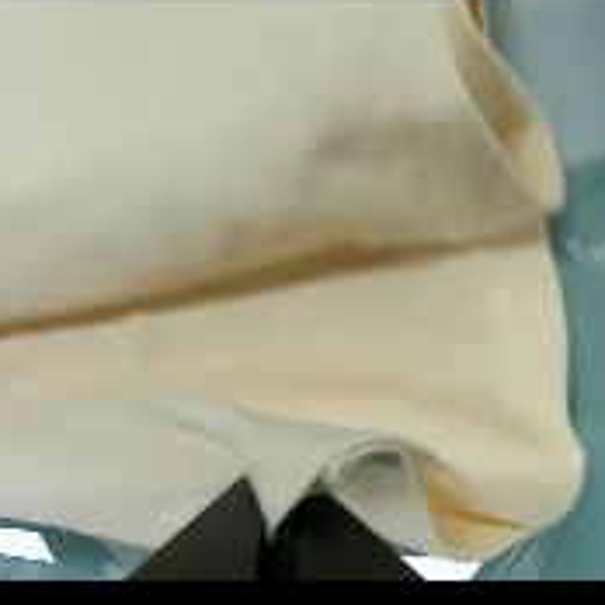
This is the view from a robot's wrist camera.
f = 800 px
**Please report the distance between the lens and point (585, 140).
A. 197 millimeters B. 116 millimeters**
A

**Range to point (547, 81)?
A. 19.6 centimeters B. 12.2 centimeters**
A

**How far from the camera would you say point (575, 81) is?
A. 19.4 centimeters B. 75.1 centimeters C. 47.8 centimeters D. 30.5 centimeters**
A

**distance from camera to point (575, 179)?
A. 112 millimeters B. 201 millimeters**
B

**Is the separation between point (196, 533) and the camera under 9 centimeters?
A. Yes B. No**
B

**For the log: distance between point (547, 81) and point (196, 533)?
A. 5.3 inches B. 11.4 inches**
A

